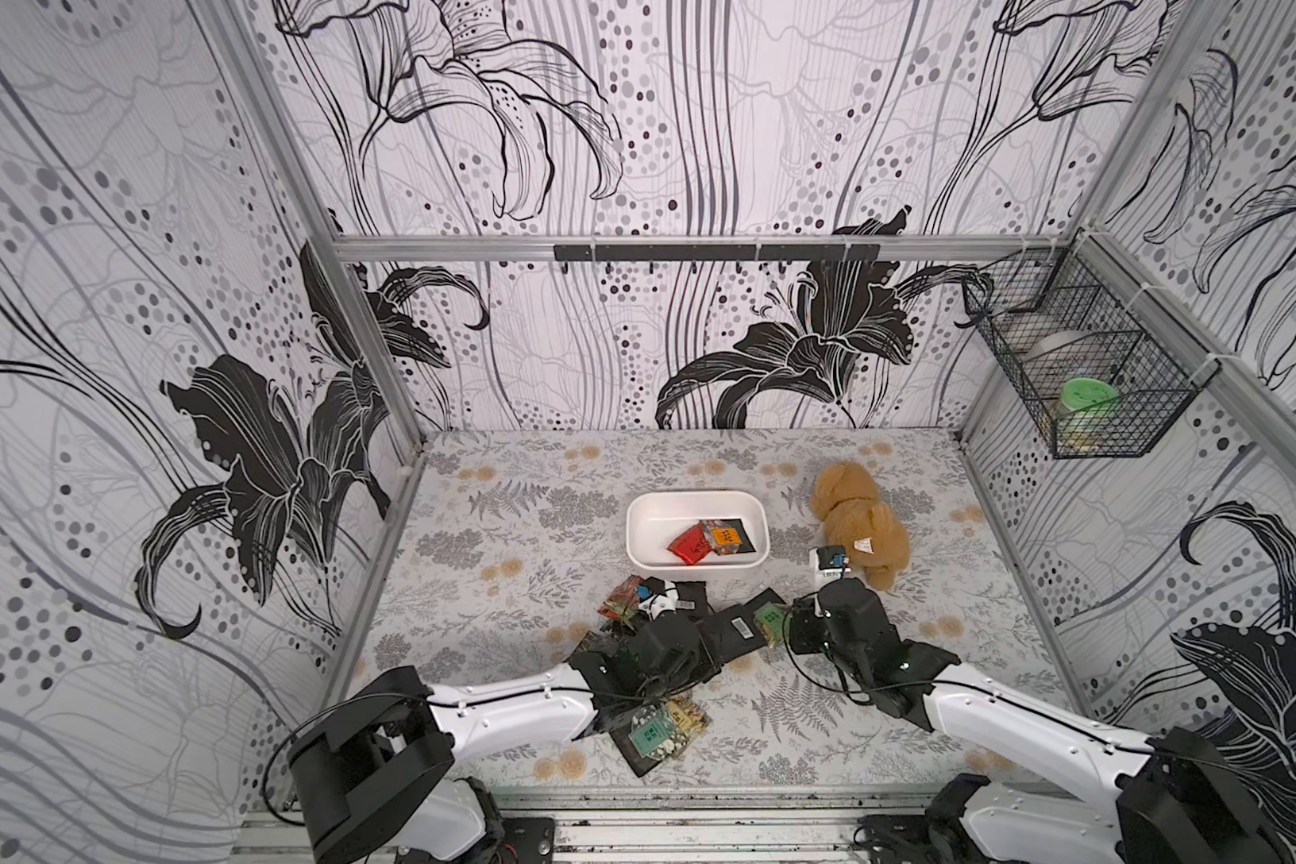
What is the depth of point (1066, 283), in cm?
92.7
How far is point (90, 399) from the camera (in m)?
0.557
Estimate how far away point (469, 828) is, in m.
0.618
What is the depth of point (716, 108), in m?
0.806
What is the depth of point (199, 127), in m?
0.691
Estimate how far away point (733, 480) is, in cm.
116.5
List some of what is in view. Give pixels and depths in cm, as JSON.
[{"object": "black wire basket", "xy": [1095, 360], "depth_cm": 81.1}, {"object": "green lid cup", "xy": [1085, 410], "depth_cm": 72.9}, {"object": "black bar on rail", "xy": [830, 253], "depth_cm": 92.5}]
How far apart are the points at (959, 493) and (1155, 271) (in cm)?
46.8
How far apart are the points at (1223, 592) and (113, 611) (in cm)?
124.7
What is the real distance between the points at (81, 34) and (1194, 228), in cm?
125.1
